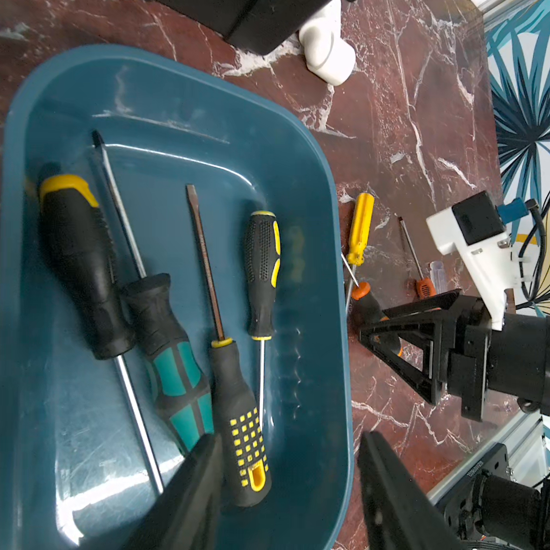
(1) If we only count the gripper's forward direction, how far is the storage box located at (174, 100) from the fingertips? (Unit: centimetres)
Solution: about 12.1 centimetres
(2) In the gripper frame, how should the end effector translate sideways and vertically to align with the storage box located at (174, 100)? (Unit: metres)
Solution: left 0.059 metres and up 0.083 metres
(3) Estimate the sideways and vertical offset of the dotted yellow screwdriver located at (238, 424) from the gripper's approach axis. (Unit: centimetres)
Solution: left 3.1 centimetres and down 8.0 centimetres
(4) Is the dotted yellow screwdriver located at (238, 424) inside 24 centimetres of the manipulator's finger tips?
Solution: yes
